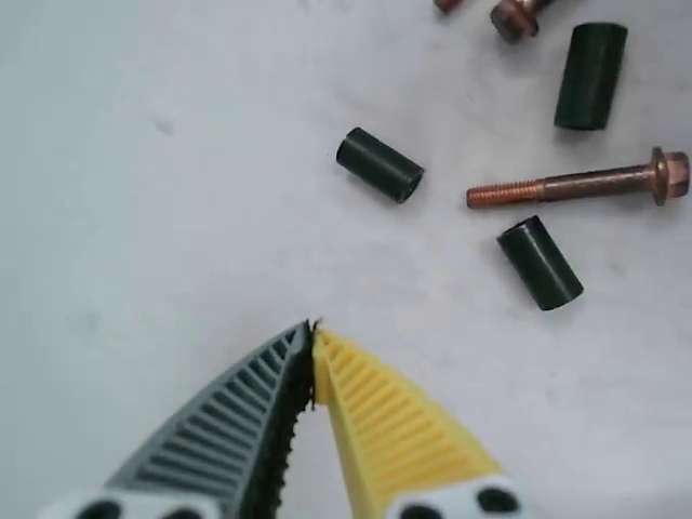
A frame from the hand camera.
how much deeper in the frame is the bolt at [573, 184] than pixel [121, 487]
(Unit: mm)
106
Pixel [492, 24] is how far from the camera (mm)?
195
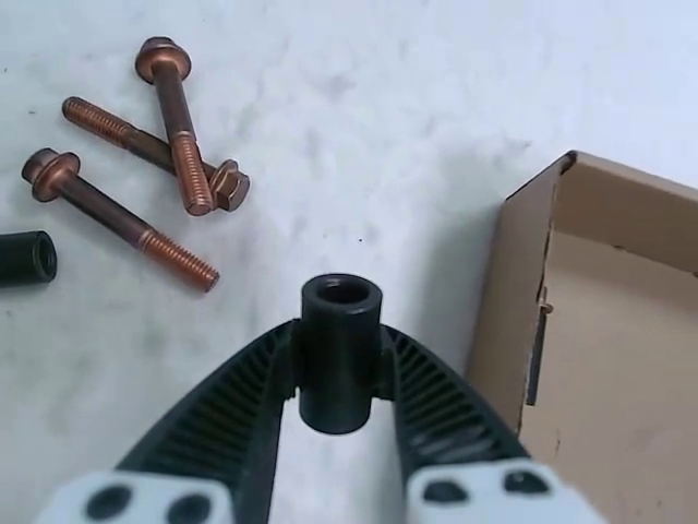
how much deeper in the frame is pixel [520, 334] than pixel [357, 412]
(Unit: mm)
39
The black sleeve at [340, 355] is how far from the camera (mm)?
117
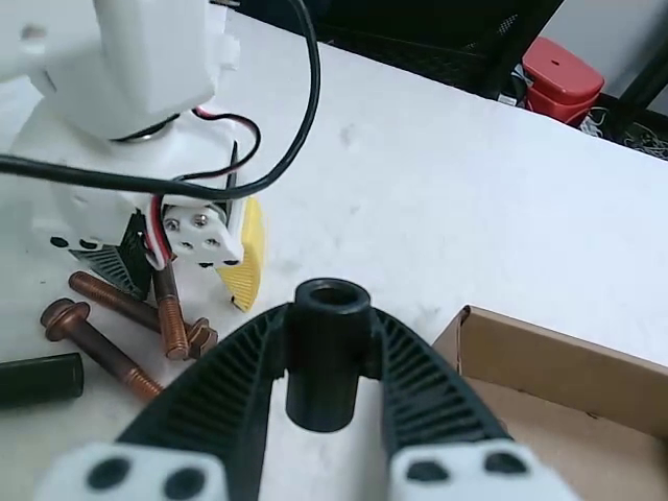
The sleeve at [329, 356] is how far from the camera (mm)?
120
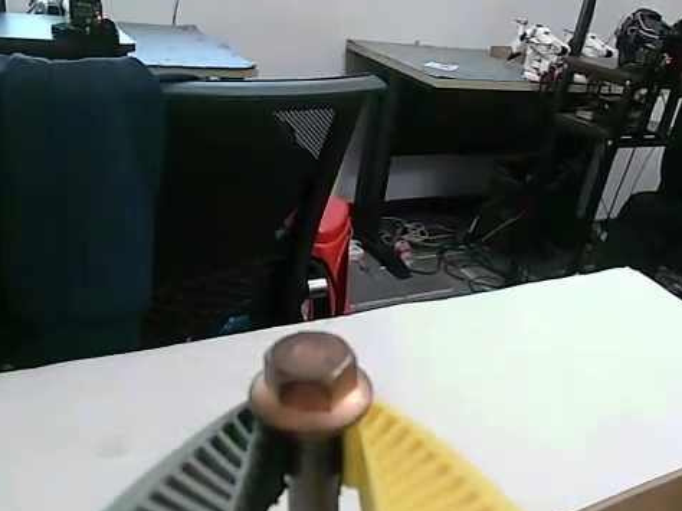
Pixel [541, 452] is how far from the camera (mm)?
469
